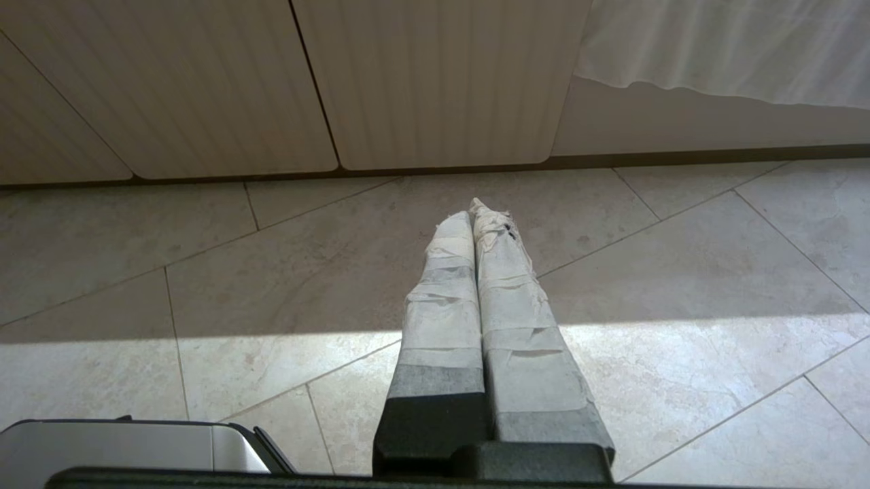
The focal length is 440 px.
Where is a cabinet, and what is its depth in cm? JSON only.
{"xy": [435, 81], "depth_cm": 72.0}
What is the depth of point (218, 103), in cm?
74.4
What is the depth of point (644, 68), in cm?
71.2
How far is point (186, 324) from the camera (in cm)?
78.3
